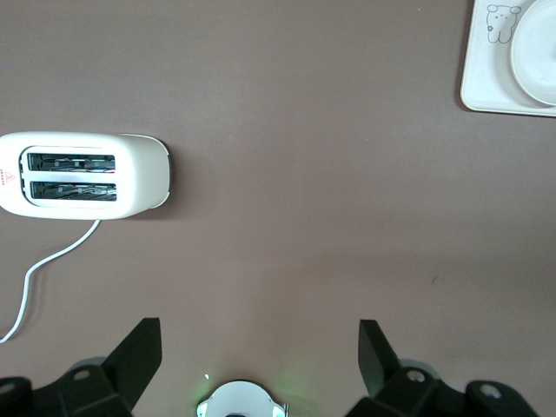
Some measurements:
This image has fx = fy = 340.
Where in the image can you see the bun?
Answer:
Not in frame
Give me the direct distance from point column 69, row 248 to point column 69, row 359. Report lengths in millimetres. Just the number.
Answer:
246
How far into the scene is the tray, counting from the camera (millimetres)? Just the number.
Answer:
612
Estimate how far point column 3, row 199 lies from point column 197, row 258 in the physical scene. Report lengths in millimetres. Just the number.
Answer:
322
